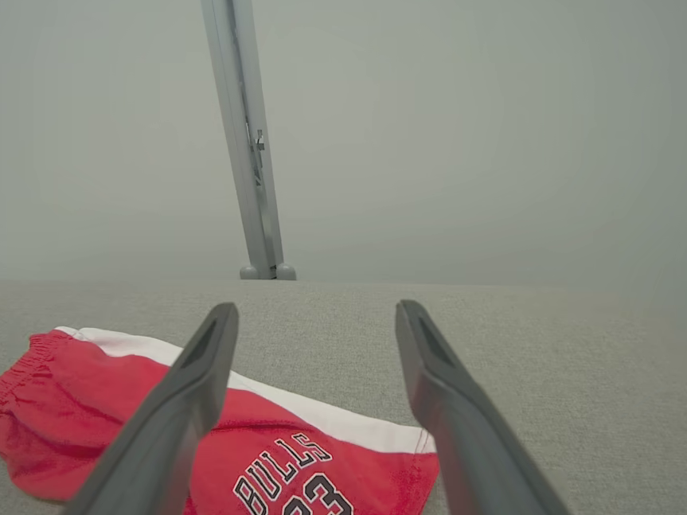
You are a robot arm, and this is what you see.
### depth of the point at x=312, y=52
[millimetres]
Its depth is about 614 millimetres.

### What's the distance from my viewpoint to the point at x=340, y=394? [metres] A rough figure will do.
0.30 metres from the camera.

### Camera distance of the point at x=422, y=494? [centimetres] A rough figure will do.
Roughly 22 centimetres.

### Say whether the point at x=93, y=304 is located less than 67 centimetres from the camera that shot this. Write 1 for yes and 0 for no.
1

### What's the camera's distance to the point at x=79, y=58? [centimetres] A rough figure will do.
Close to 64 centimetres.

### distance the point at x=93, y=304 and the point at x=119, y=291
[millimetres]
approx 38 millimetres

